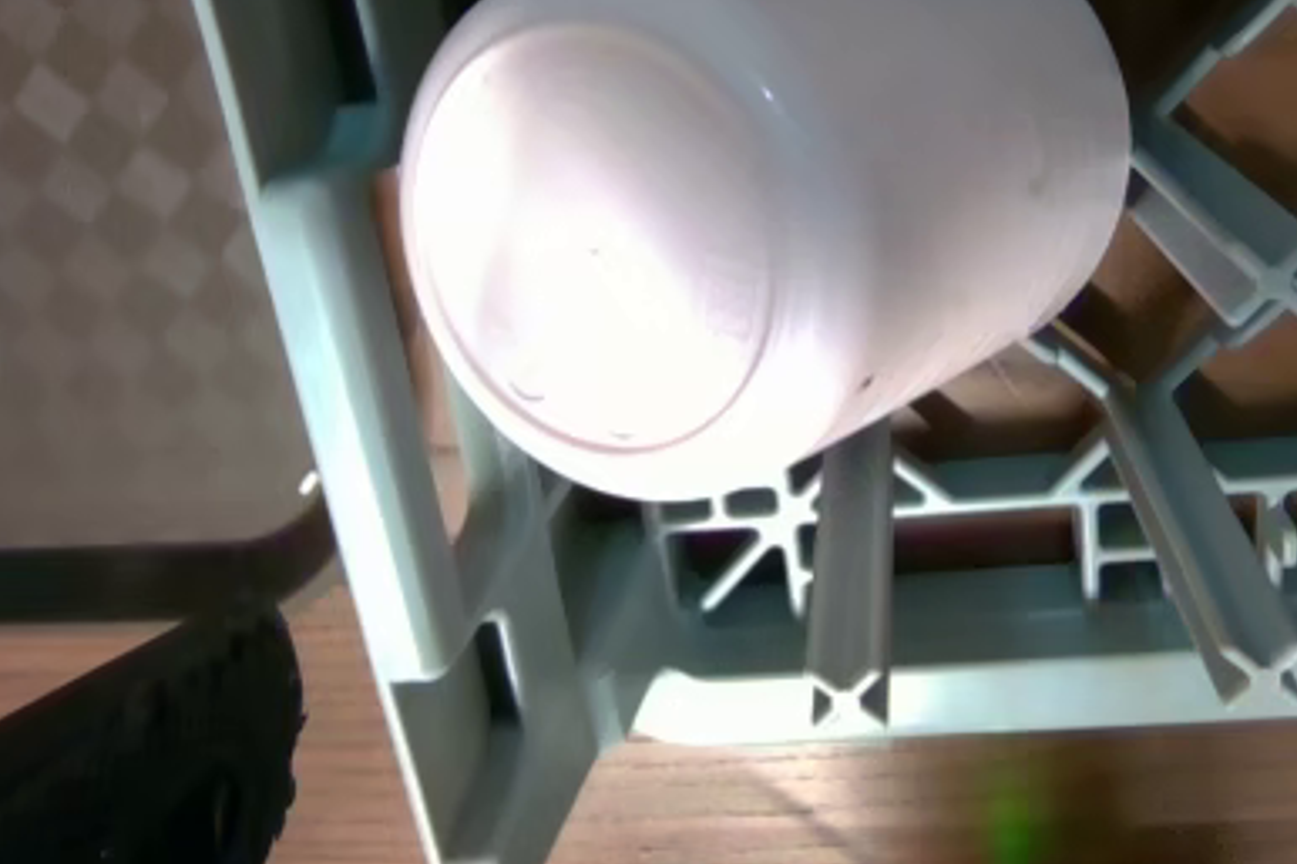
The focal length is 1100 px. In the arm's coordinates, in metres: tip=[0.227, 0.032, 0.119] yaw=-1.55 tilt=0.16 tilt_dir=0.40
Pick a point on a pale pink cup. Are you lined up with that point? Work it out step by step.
Pale pink cup: pixel (764, 189)
Spot straight below the gripper: (843, 275)
Error right in the picture ≈ -0.004 m
Error up in the picture ≈ 0.040 m
Picture right, in the arm's axes = (cos(yaw), sin(yaw)) = (cos(-1.55), sin(-1.55)) = (0.021, -1.000)
Picture up, in the arm's axes = (-sin(yaw), cos(yaw)) = (1.000, 0.021)
Move = error right * picture right + error up * picture up = -0.004 * (0.021, -1.000) + 0.040 * (1.000, 0.021) = (0.040, 0.005) m
New position = tip + move = (0.227, 0.032) + (0.040, 0.005) = (0.267, 0.037) m
Length of the move = sqrt(0.040^2 + 0.005^2) = 0.040 m
Lined up (within 0.02 m)? 0.040 >= 0.02, so no
